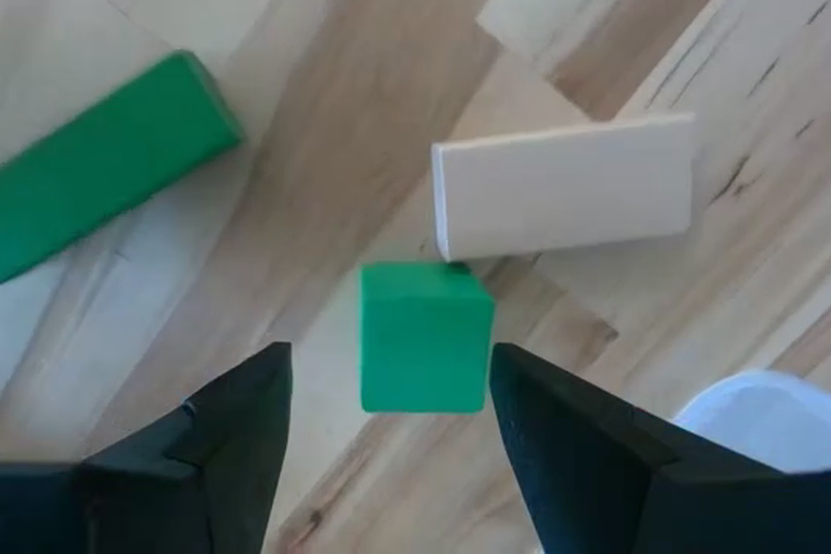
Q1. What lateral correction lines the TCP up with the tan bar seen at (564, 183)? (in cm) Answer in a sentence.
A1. Measured sideways from the fingers, the position of the tan bar seen at (564, 183) is 4.2 centimeters right.

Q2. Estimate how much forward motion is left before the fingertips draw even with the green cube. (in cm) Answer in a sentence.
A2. For the fingertips to be even with the green cube, the arm must advance 0.7 centimeters.

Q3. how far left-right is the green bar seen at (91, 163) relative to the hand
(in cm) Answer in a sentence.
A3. With respect to the gripper tips, the lateral displacement of the green bar seen at (91, 163) is 7.4 centimeters left.

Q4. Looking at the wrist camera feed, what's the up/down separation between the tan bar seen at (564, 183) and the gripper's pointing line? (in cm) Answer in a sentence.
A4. The up/down offset of the tan bar seen at (564, 183) from the tool axis, in the tool frame, is 3.6 centimeters up.

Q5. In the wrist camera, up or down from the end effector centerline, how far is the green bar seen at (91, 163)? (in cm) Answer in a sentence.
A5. For the arm to point straight at the green bar seen at (91, 163), its up/down shift in the gripper's own frame is 4.1 centimeters up.

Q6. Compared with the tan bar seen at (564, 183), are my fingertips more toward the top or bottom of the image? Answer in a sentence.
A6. The fingertips are nearer the bottom of the image than the tan bar seen at (564, 183).

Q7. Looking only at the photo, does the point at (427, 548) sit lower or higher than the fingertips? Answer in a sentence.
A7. In the photo, the point at (427, 548) appears lower than the fingertips.

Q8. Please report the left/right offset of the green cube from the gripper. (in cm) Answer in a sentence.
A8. The side-to-side move that centers the gripper on the green cube is 0.6 centimeters right.

